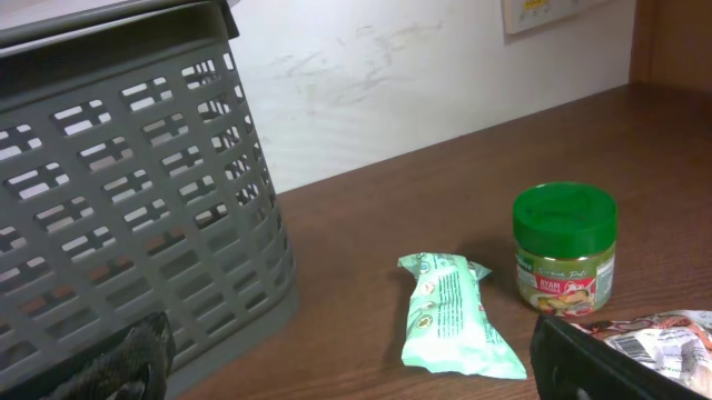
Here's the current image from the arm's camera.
Input: If the image were rotated 180 degrees, which side of the green-lidded jar would the teal-white packet located at (456,343) be on, right or left?
1: right 2: left
Output: 1
Input: Sweeping the teal-white packet located at (456,343) farther from the green-lidded jar: fingers go on which side of the teal-white packet located at (456,343), left or right, in the camera view?
1: left 2: right
Output: 2
Input: Reading the picture as a north-up map, is the teal-white packet located at (456,343) further south than the green-lidded jar?
1: no 2: yes
Output: 2
Input: Using screen coordinates where y increases downward, is the dy needed to move a cursor from the green-lidded jar to the teal-white packet located at (456,343) negative or positive?
1: positive 2: negative
Output: 1
